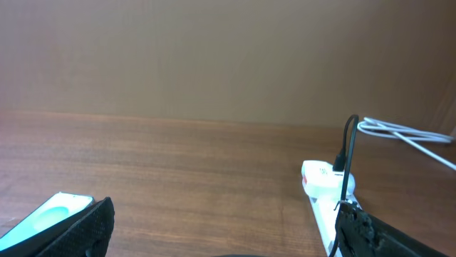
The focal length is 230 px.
Prompt: Relative to my fingertips, how far to the side is the phone? Don't use digits.
Response: Twenty-four centimetres left

Prompt: Along the tool's pointing axis, how far past the tip is the phone? Don't use digits.
Response: Eighteen centimetres

